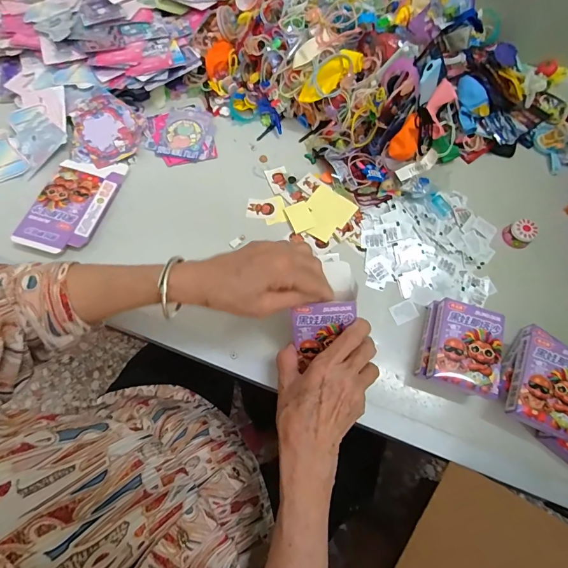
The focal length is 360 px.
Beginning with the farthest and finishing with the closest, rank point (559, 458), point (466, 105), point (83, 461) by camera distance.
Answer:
point (466, 105) > point (559, 458) > point (83, 461)

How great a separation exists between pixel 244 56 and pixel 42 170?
322 mm

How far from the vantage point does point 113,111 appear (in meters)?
0.494

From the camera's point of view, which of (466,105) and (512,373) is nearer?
(512,373)

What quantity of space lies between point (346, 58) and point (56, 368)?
1054 mm

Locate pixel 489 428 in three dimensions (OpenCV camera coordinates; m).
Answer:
(0.229, 0.161, 0.395)

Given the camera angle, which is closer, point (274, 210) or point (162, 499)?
point (162, 499)

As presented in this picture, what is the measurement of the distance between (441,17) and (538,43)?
0.972 ft

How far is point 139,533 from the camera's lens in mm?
244

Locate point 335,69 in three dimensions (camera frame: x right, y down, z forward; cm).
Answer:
(6.7, -27.8, 46.0)

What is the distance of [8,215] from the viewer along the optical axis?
1.468 feet

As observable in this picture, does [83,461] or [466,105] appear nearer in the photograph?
[83,461]

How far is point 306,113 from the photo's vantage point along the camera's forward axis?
0.505 meters

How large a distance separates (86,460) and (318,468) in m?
0.181

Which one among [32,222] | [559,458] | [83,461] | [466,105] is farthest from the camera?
[466,105]

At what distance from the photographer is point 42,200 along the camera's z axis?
0.455 m

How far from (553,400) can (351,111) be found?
409 mm

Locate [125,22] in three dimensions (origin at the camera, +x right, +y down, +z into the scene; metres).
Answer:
(-0.235, -0.389, 0.529)

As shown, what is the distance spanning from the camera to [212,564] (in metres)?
0.290

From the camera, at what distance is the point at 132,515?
24.4 centimetres

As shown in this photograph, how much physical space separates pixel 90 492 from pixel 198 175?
1.277ft

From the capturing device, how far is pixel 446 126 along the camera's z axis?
1.622 feet

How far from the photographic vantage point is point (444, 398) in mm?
404
